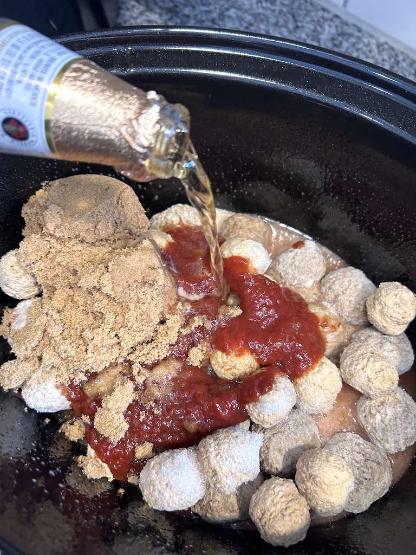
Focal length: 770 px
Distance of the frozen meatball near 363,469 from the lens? Maybe 291 mm.
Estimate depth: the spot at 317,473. Maybe 278 mm.
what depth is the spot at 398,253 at It's roughly 329 mm from the lens.
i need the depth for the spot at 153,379 Around 297 mm.
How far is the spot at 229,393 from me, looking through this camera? Close to 297 mm.
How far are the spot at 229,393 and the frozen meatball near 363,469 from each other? Looks like 57 mm.
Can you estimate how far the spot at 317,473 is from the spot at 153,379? The distance is about 71 mm.
